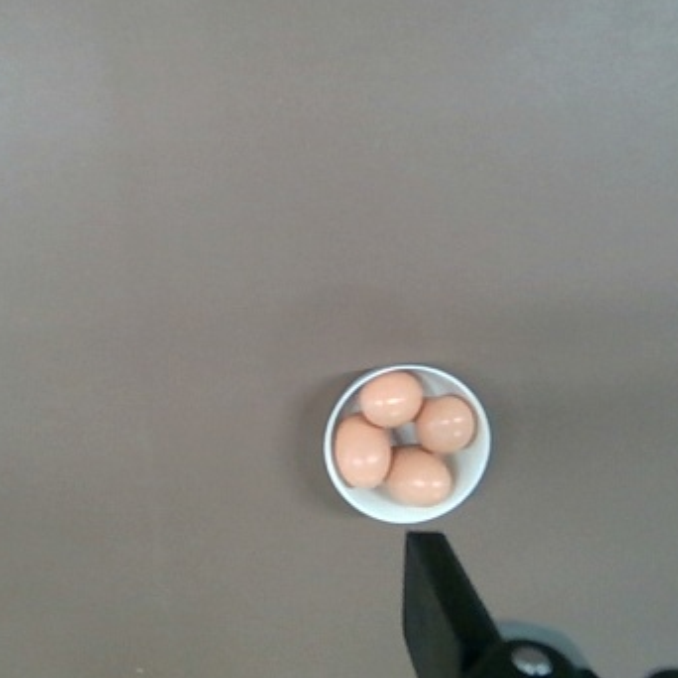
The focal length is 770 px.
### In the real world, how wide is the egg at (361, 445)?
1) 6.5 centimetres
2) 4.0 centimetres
2) 4.0 centimetres

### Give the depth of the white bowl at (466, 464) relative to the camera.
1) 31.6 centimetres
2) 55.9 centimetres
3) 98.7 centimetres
2) 55.9 centimetres

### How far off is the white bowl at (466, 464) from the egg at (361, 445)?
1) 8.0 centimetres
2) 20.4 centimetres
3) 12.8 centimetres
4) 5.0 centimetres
1) 8.0 centimetres

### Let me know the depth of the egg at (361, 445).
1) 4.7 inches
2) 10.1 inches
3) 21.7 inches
3) 21.7 inches

